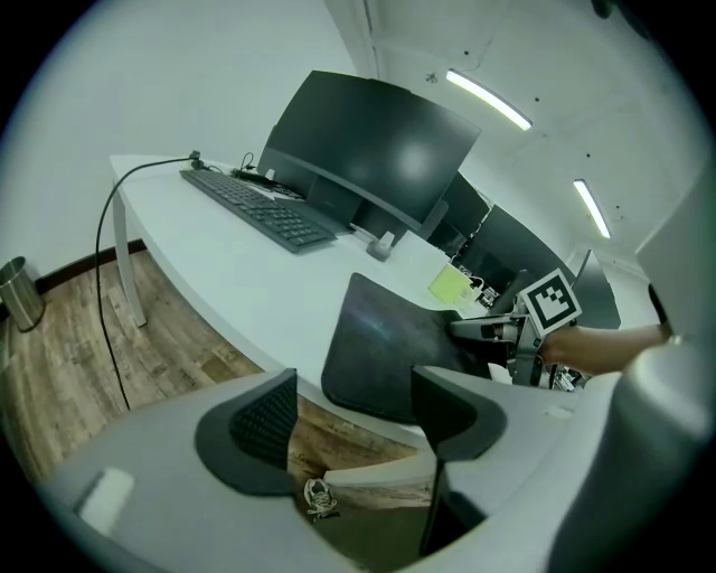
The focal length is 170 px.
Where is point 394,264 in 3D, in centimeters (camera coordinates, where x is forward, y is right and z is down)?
(45.1, 10.1, -5.8)

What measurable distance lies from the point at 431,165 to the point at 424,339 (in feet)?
1.267

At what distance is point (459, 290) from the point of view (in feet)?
1.296

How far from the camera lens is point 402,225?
0.569 meters

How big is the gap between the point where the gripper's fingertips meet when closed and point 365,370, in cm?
2.0

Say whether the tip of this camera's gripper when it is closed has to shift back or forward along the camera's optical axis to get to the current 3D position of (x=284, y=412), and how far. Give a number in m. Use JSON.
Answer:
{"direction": "back", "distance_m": 0.042}

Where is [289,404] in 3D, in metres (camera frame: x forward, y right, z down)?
(0.073, -0.035, 0.061)

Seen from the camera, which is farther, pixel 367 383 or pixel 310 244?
pixel 310 244

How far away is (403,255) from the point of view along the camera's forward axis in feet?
1.406

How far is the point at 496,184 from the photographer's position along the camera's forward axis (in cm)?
221.1

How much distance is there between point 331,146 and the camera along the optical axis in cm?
36.5

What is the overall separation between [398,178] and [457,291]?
31.7cm

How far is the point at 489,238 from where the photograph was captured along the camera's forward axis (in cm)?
69.4

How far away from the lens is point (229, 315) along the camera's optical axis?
0.340ft

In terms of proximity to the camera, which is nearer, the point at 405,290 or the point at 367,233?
the point at 405,290

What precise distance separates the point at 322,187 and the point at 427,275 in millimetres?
403

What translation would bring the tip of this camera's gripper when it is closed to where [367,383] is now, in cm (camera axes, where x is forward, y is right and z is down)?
(0.5, 0.0, 1.9)

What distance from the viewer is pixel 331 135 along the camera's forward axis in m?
0.355

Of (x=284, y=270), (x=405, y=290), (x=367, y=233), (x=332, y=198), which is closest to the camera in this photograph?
(x=284, y=270)

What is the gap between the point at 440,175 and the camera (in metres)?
0.331

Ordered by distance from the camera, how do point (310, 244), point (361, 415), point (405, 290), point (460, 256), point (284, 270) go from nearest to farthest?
point (361, 415), point (284, 270), point (310, 244), point (405, 290), point (460, 256)

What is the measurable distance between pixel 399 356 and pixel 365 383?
0.057 m

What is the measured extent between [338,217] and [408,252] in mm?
241

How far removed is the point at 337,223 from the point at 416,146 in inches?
11.82

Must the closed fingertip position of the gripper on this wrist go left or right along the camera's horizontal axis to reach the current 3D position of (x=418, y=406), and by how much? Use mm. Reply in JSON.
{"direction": "right", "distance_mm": 25}

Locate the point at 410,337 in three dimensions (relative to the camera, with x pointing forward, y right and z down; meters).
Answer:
(0.194, 0.064, 0.062)

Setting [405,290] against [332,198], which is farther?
[332,198]
